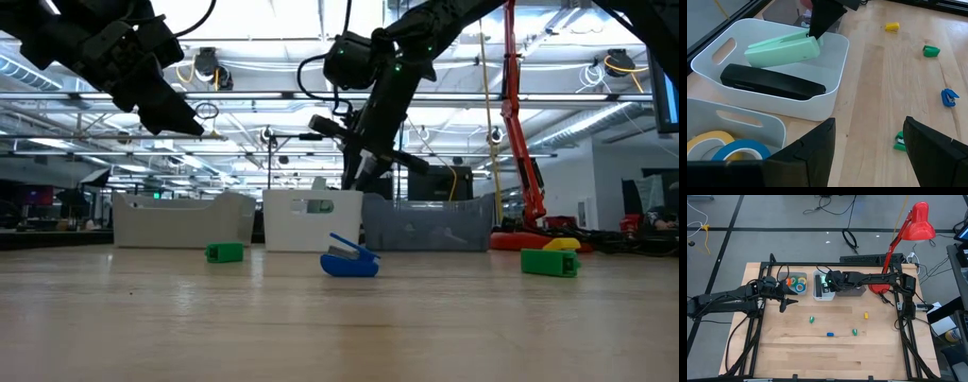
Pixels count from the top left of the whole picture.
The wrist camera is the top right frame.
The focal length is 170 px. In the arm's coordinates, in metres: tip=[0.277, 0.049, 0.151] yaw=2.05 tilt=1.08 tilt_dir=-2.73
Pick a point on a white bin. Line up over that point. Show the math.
White bin: at (832, 76)
Spot straight below the gripper: (846, 185)
Error right in the picture ≈ -0.032 m
Error up in the picture ≈ 0.195 m
Picture right, in the arm's axes = (cos(yaw), sin(yaw)) = (cos(2.05), sin(2.05)) = (-0.461, 0.887)
Picture up, in the arm's axes = (-sin(yaw), cos(yaw)) = (-0.887, -0.461)
Move = error right × picture right + error up × picture up = -0.032 × (-0.461, 0.887) + 0.195 × (-0.887, -0.461) = (-0.158, -0.118) m
New position = tip + move = (0.277, 0.049) + (-0.158, -0.118) = (0.119, -0.069) m
Distance to move = √((-0.158)² + (-0.118)²) = 0.197 m
Lined up to begin with (within 0.02 m)? 0.197 ≥ 0.02, so no
